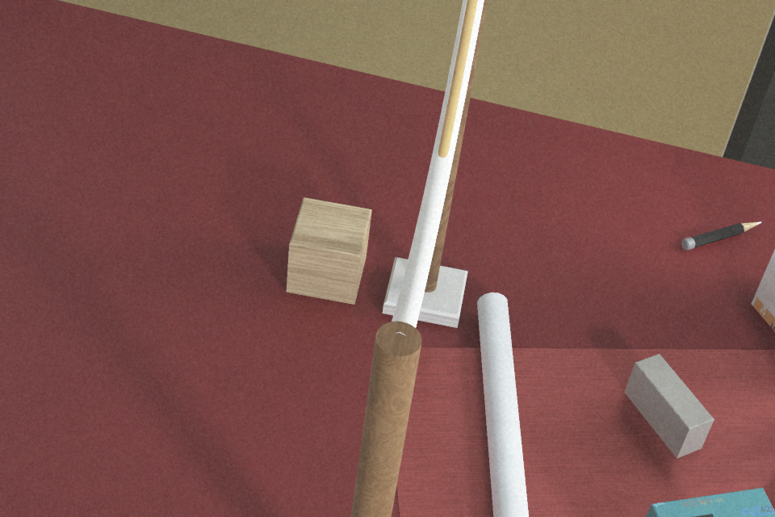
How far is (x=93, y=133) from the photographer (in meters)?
1.165

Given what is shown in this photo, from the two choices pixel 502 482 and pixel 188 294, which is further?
pixel 188 294

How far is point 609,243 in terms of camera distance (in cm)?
112.8

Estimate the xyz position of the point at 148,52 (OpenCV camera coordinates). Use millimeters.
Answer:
(-234, -202, 1259)

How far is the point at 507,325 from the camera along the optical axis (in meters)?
1.014

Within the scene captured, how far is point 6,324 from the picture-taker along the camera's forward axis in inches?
39.17

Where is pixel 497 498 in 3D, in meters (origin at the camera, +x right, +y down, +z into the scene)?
(0.077, 0.168, 0.899)

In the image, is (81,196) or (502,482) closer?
(502,482)

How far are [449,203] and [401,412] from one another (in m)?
0.337

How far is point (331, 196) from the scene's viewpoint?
1.136 metres

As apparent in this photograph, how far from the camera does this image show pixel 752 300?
108.6cm

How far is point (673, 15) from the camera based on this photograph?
306.3 cm

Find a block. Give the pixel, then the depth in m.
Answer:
(668, 405), 0.955 m

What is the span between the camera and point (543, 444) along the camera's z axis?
96.2cm

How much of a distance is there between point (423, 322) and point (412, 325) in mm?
381

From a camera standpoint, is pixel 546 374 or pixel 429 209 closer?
pixel 429 209

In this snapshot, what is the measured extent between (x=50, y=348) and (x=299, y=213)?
0.220 meters

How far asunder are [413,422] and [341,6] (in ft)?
6.937
